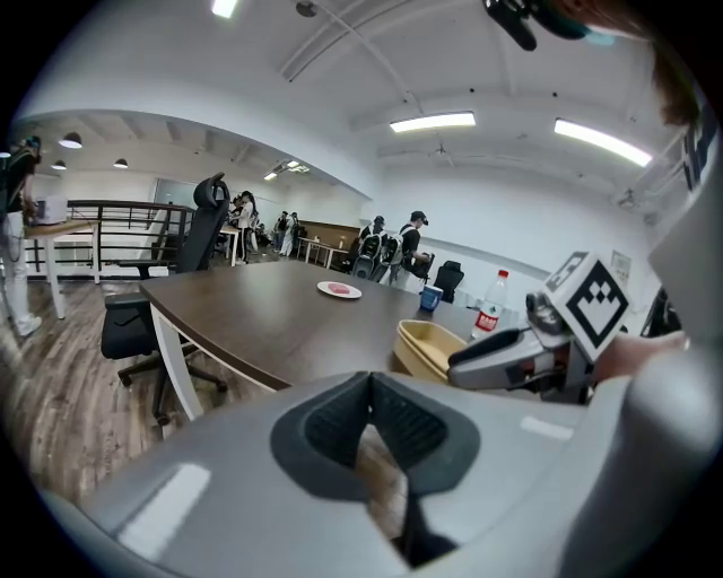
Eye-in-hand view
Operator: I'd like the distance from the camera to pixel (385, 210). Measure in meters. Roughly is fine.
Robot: 3.71 m
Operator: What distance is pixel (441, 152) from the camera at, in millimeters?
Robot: 2383 mm
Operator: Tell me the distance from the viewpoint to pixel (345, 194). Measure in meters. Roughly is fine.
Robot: 4.31 m
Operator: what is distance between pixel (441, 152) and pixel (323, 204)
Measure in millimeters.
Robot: 3456 mm
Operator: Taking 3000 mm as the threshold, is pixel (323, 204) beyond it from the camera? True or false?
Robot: true
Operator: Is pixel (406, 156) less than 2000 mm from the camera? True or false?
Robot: false
